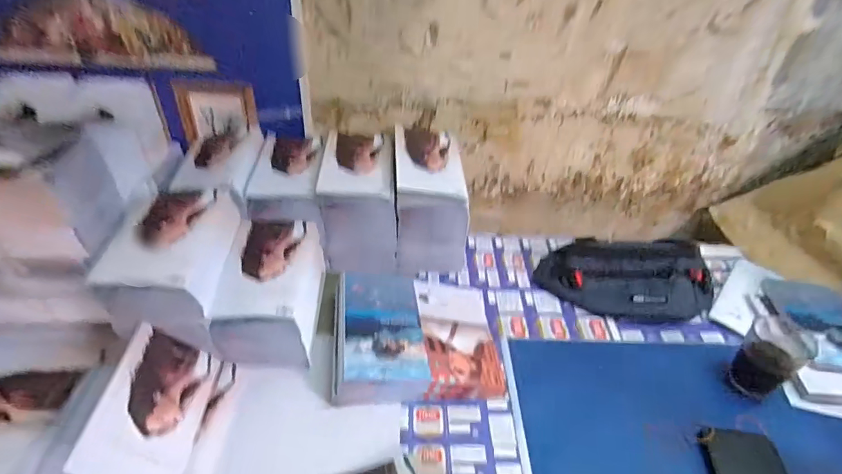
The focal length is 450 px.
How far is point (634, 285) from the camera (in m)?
0.665
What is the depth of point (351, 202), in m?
0.685
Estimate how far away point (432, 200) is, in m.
0.686
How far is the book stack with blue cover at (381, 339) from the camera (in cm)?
59.0
